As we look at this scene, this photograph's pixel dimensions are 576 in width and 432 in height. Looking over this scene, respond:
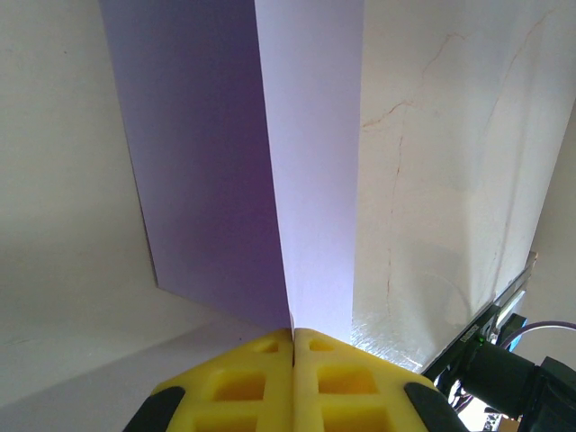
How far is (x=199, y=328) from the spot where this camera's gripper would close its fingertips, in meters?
0.044

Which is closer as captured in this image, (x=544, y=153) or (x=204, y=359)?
(x=204, y=359)

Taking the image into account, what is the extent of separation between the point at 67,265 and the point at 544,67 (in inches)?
16.01

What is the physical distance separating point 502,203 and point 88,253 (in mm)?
376

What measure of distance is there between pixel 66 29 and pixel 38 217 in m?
0.042

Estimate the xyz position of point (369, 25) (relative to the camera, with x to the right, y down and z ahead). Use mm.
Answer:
(33, -76, 141)

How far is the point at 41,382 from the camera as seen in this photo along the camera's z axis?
0.298ft

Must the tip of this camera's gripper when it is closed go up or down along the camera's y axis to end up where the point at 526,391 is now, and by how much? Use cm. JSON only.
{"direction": "down", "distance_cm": 13.3}

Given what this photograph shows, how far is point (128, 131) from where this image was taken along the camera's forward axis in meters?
0.088

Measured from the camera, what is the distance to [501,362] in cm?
35.8

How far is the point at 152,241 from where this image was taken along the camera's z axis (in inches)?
3.93

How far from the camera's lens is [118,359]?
0.104 metres

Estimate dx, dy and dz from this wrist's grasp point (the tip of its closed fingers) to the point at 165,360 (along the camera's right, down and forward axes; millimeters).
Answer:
(-42, 13, 23)

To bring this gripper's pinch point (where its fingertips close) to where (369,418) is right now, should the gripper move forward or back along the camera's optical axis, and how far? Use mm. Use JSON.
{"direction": "back", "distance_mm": 34}

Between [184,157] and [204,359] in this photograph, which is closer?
[184,157]

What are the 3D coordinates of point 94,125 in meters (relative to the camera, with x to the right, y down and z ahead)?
(-0.046, -0.021, 0.083)

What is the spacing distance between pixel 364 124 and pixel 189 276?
0.333 feet

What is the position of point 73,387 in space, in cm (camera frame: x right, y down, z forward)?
(-6.0, 4.8, 9.7)

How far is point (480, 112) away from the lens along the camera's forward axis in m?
0.246

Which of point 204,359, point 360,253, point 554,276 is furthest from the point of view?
point 554,276

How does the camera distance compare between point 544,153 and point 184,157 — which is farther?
point 544,153

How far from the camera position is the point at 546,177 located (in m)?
0.478

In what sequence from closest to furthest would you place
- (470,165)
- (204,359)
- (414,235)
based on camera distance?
1. (204,359)
2. (414,235)
3. (470,165)

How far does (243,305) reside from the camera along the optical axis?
0.099m

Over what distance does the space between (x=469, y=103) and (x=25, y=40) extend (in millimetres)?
237

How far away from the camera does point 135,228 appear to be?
9.7 cm

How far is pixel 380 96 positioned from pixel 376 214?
0.059 meters
